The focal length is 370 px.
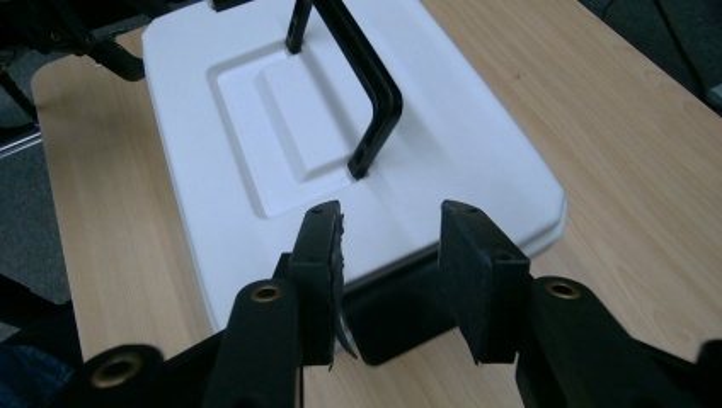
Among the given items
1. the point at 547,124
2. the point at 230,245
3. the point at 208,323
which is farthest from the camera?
the point at 547,124

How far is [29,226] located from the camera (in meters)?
1.103

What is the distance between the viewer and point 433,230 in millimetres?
168

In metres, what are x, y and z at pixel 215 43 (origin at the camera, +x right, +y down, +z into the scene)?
(-0.090, -0.100, 0.228)

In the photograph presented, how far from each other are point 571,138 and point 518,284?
1.103 ft

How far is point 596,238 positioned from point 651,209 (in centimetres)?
5.8

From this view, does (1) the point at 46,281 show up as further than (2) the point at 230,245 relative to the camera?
Yes

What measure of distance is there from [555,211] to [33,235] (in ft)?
4.614

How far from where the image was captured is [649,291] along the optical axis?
0.288 meters

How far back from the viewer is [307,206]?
17.9 centimetres

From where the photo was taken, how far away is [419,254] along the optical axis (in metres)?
0.164

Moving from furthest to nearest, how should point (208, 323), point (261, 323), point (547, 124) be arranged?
point (547, 124) > point (208, 323) > point (261, 323)

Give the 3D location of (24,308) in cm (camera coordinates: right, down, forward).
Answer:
(-47.7, 15.0, 52.3)

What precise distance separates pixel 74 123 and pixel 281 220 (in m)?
0.370

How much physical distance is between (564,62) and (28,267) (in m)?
1.377

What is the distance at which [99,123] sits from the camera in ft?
1.310

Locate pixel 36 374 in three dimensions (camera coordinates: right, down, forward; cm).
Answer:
(-30.7, 16.3, 34.9)

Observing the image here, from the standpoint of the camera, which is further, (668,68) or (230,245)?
(668,68)

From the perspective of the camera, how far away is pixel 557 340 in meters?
0.057

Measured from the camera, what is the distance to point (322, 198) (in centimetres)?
18.2

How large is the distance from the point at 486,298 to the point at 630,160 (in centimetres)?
35.1

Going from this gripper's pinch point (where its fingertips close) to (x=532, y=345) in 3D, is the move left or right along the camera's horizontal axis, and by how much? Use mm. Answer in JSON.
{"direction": "right", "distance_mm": 23}

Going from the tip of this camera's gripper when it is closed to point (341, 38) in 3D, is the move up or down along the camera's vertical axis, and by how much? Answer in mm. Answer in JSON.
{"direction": "up", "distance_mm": 83}

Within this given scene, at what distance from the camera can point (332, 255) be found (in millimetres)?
79

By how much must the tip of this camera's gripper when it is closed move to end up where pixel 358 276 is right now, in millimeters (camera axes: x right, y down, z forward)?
(-10, 25, 48)

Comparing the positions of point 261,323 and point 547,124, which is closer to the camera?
point 261,323

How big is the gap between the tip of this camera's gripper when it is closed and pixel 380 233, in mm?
57
